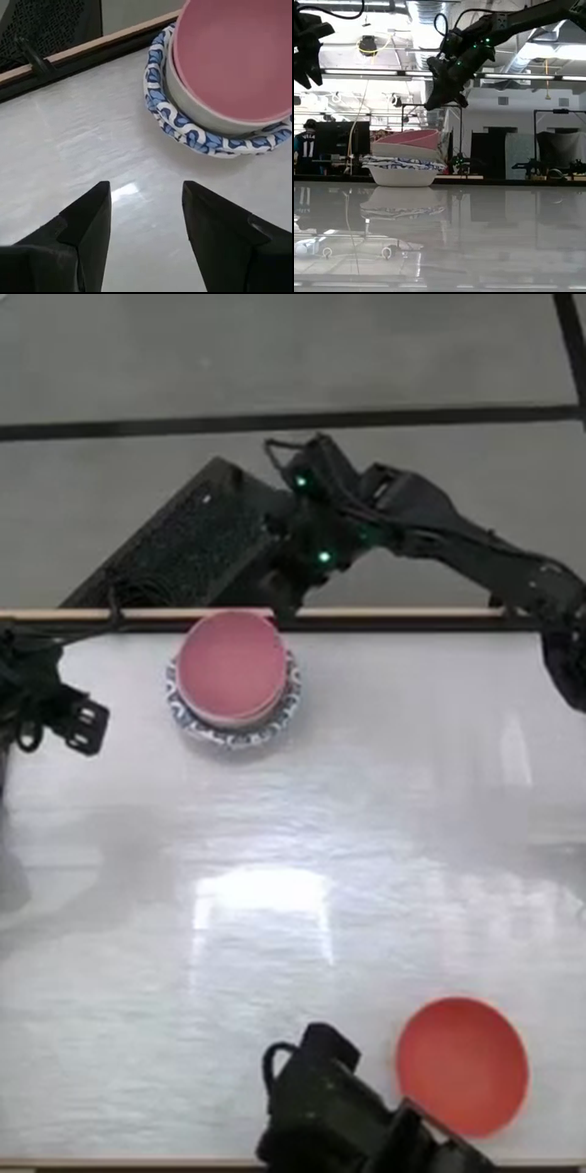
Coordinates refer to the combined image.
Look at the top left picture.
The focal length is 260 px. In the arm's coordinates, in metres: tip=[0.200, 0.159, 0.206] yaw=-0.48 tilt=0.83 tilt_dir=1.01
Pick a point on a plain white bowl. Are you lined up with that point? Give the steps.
Plain white bowl: at (197, 105)
Where the gripper would land, going straight down: (115, 249)
Gap right in the picture ≈ 0.070 m
Gap up in the picture ≈ 0.117 m
Picture right, in the arm's axes = (cos(yaw), sin(yaw)) = (cos(-0.48), sin(-0.48)) = (0.887, -0.462)
Picture up, in the arm's axes = (-sin(yaw), cos(yaw)) = (0.462, 0.887)
Move = gap right × picture right + gap up × picture up = 0.070 × (0.887, -0.462) + 0.117 × (0.462, 0.887) = (0.116, 0.071) m
Goal = tip + move = (0.200, 0.159) + (0.116, 0.071) = (0.316, 0.230) m
Distance to move = √(0.116² + 0.071²) = 0.136 m
Lined up (within 0.02 m)? 0.136 ≥ 0.02, so no
